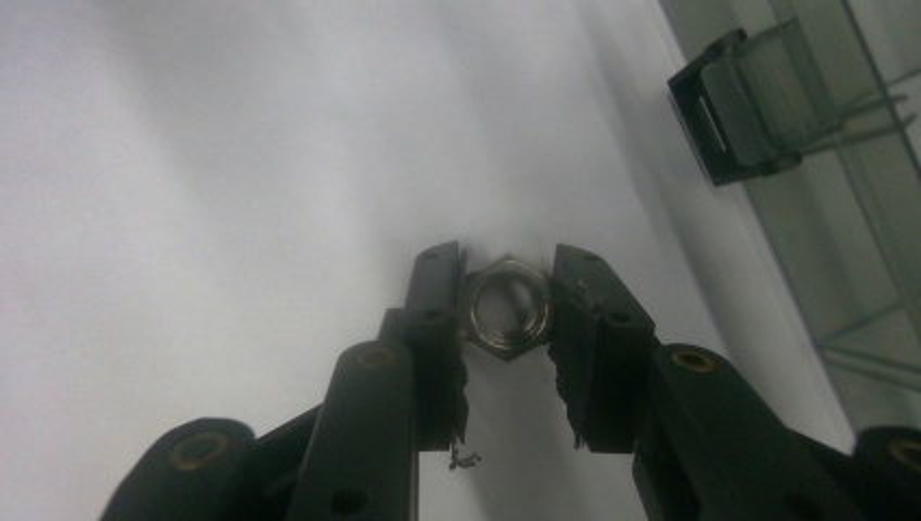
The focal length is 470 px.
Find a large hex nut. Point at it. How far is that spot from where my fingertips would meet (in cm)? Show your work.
Where the fingertips would meet: pixel (496, 287), depth: about 11.2 cm
Large hex nut: pixel (507, 309), depth: about 10.0 cm
Ahead = object depth - fingertip depth = 10.0 - 11.2 = -1.2 cm
Right of the fingertips: about 0.1 cm
Down from the fingertips: about 0.4 cm
Total distance = sqrt(ahead^2 + right^2 + down^2) = sqrt((-1.2)^2 + 0.1^2 + 0.4^2) = 1.3 cm
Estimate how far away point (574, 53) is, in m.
0.11
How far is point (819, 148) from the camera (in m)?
0.08
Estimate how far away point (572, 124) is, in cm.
11.0
